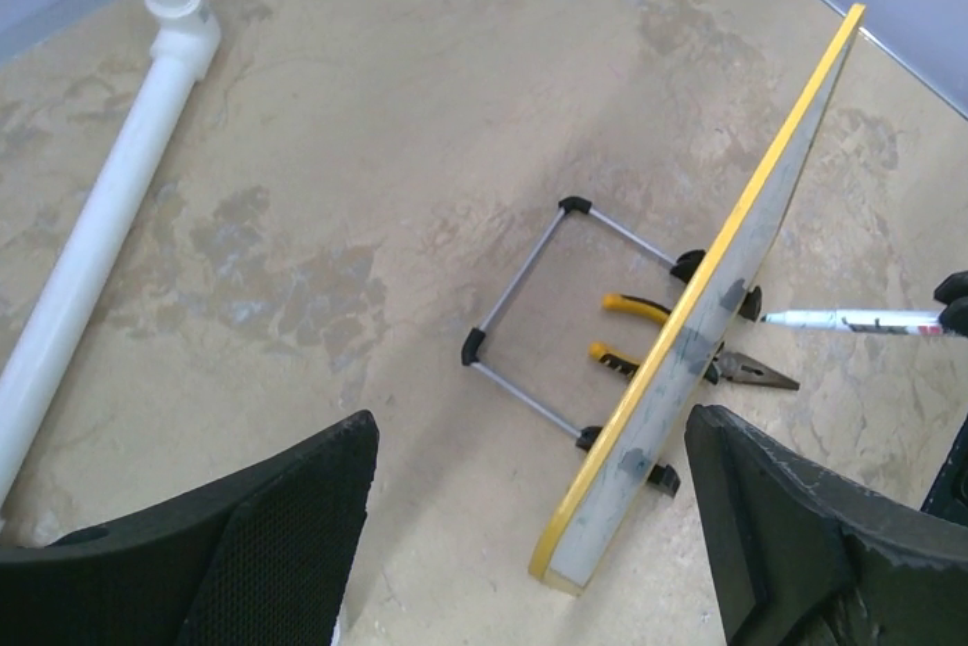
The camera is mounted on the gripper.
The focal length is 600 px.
lateral offset of the marker from the gripper fingers? Answer in centimetres.
Answer: 13.4 cm to the right
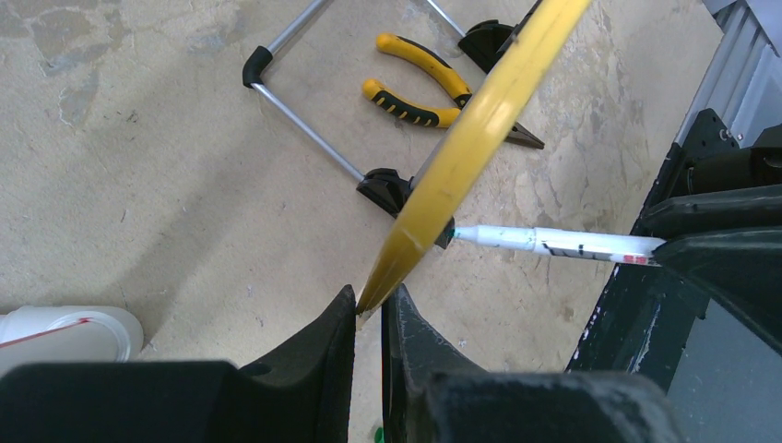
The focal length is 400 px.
lateral offset of the white container at (96, 345) from the gripper fingers? Answer in centimetres.
Answer: 10.4 cm to the left
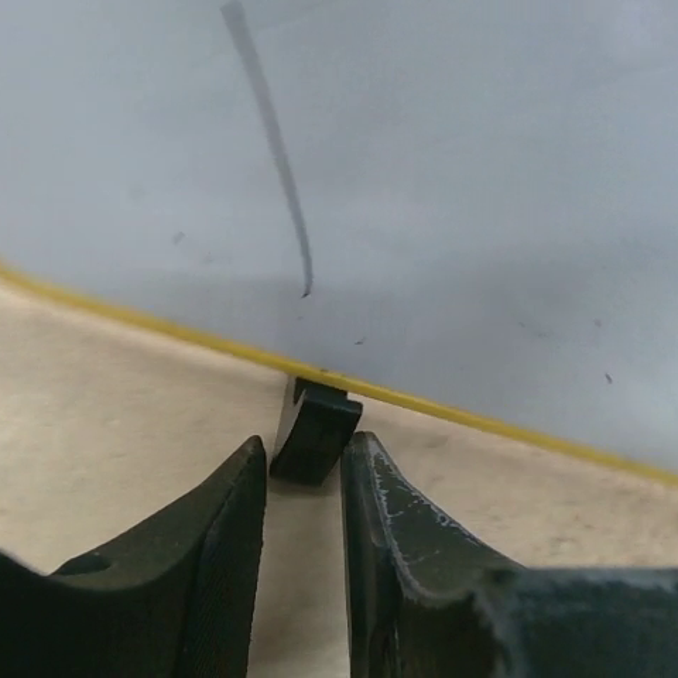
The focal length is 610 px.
lateral offset of the board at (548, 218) from the gripper fingers? Answer in centimetres.
Answer: 6.9 cm to the right
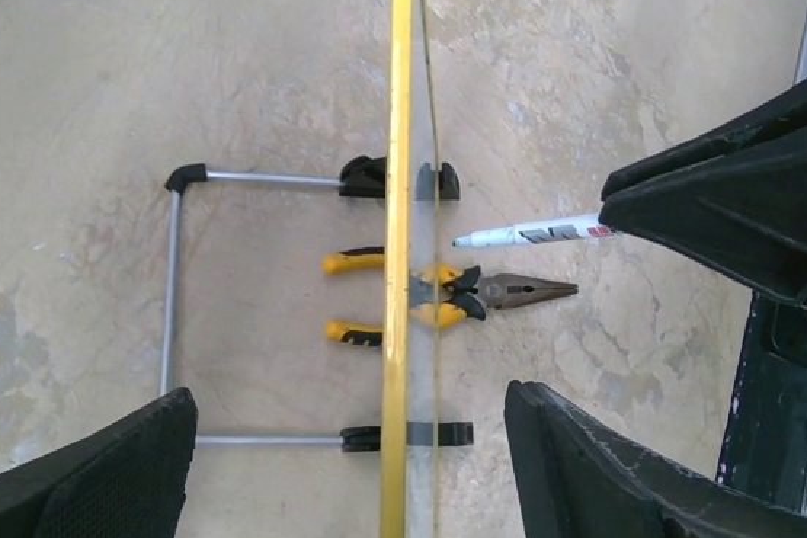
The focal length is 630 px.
lateral offset of the marker from the gripper fingers? Answer in centimetres.
Answer: 8.5 cm to the right
